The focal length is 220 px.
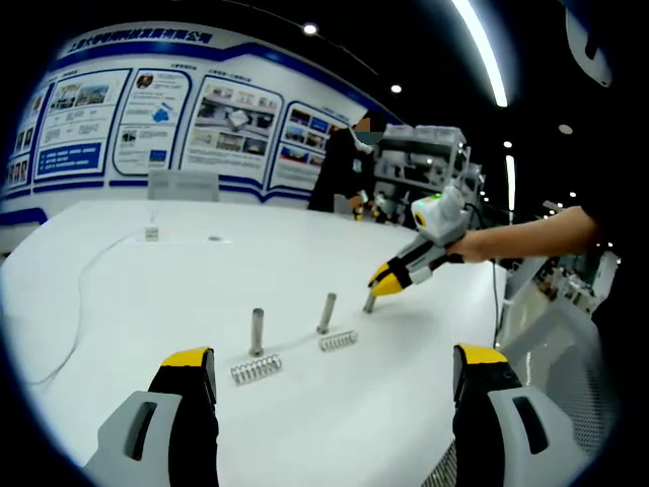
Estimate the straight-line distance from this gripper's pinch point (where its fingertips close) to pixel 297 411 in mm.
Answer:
100

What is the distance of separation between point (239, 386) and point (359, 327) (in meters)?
0.195

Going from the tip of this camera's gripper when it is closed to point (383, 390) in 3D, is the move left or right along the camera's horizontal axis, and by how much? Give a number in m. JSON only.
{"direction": "right", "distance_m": 0.054}

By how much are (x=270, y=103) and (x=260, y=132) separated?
35.4cm

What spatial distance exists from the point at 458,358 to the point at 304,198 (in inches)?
107.34

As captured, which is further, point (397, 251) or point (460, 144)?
point (460, 144)

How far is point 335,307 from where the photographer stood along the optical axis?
34.3 centimetres

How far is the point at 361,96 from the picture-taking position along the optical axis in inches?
101.60

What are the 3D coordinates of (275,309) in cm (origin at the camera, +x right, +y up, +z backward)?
(-8.1, -8.9, -29.7)

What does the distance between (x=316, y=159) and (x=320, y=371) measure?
269.0cm

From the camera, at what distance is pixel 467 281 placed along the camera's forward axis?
26.35 inches

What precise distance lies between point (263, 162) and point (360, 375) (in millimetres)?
2354

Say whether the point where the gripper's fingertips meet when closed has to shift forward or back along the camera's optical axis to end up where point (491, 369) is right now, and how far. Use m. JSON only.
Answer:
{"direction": "back", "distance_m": 0.051}

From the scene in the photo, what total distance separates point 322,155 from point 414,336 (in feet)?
8.779

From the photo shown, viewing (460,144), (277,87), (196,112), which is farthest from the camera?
(460,144)

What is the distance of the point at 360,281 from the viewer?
47.1cm

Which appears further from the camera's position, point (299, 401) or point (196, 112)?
point (196, 112)

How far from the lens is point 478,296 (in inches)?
21.17

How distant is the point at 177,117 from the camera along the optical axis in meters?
1.341

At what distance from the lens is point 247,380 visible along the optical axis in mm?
168

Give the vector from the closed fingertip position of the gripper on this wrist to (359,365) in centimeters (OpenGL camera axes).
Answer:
(3.0, -8.0, -11.0)

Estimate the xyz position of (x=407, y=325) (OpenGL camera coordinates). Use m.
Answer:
(0.129, -0.130, -0.334)

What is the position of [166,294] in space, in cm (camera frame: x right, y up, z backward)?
(-24.0, -6.7, -24.1)

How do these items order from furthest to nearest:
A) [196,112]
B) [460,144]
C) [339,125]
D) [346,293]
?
[339,125] → [460,144] → [196,112] → [346,293]

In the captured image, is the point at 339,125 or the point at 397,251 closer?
the point at 397,251

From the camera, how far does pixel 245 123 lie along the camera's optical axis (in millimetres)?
1828

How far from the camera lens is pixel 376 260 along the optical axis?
66.1 cm
